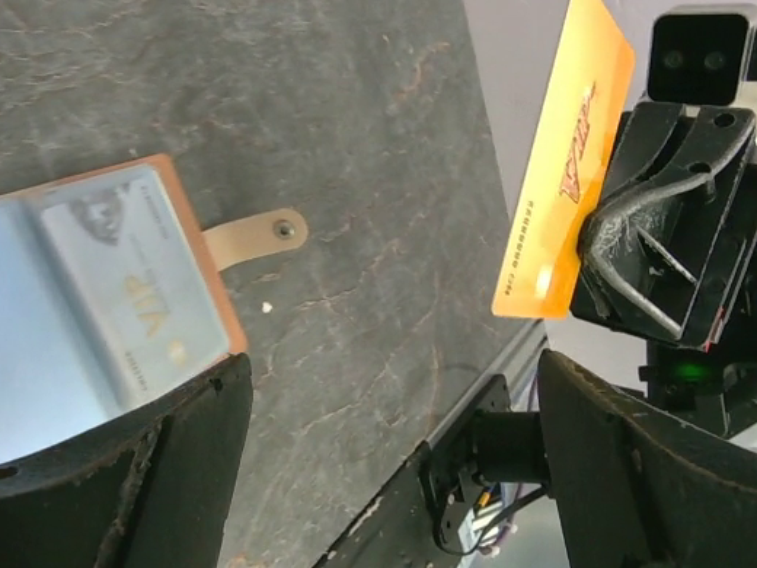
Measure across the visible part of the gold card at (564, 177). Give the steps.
Actual size ≈ 8.3 cm
Opposite edges: (528, 317), (608, 10)
Size in the image = √((608 - 528)² + (317 - 10)²) = 317 px
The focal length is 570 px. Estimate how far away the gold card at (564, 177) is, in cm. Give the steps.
Depth = focal length · actual size / size in the image = 570 · 8.3 / 317 = 14.9 cm
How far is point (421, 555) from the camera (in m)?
0.43
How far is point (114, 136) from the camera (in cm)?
24.9
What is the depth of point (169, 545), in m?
0.10
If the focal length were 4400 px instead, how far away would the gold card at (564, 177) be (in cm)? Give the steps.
Depth = focal length · actual size / size in the image = 4400 · 8.3 / 317 = 115.2 cm
